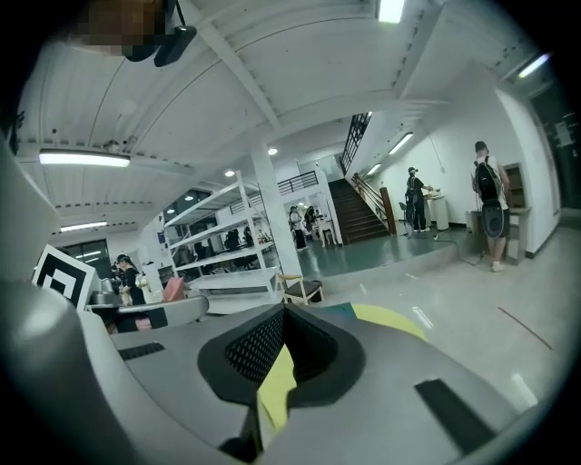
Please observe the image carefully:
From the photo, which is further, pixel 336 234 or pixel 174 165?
pixel 336 234

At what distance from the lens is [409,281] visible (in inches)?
59.19

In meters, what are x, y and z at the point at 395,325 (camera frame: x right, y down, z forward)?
(0.417, 0.350, 0.390)

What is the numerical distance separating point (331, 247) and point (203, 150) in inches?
143.16

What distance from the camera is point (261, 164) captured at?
6.346ft

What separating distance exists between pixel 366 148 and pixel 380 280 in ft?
11.495

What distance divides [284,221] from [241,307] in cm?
152.1

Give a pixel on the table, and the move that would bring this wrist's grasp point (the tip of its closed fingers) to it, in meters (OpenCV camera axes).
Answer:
[392, 321], offset (0.432, 0.294, 0.312)

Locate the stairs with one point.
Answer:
(358, 214)

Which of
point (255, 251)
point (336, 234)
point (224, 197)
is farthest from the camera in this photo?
point (336, 234)

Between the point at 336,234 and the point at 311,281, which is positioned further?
the point at 336,234

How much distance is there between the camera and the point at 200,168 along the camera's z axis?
2174mm

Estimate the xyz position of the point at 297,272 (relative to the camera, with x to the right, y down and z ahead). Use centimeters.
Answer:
(14.8, 58.3, 207.5)

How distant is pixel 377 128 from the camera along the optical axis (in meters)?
2.221

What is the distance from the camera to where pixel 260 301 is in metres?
2.042

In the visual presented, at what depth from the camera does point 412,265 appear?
158.4 centimetres

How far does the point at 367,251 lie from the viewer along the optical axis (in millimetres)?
2514

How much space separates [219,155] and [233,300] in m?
2.576

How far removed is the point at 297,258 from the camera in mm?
2085
